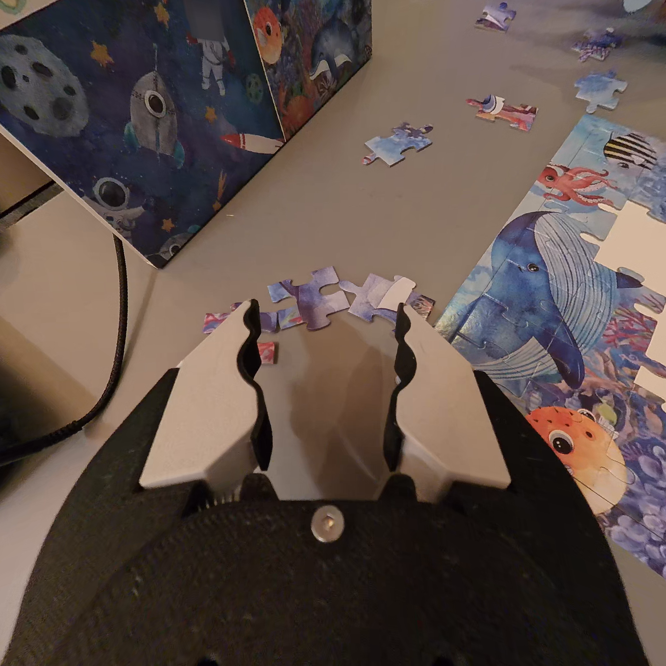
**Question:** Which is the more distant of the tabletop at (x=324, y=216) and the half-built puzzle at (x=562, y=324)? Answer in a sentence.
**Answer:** Depth comparison of the tabletop at (x=324, y=216) and the half-built puzzle at (x=562, y=324): the farther is the tabletop.

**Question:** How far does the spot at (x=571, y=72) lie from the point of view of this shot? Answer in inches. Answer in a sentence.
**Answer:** The spot at (x=571, y=72) sits 10.6 inches from the camera.

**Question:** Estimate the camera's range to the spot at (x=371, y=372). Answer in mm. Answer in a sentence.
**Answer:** The camera is separated from the spot at (x=371, y=372) by 164 millimetres.

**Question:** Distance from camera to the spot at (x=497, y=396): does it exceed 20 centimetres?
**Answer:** No

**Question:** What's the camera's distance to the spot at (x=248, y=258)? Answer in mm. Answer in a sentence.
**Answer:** The spot at (x=248, y=258) has a depth from the camera of 196 millimetres.

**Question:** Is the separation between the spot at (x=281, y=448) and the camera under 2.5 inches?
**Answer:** No

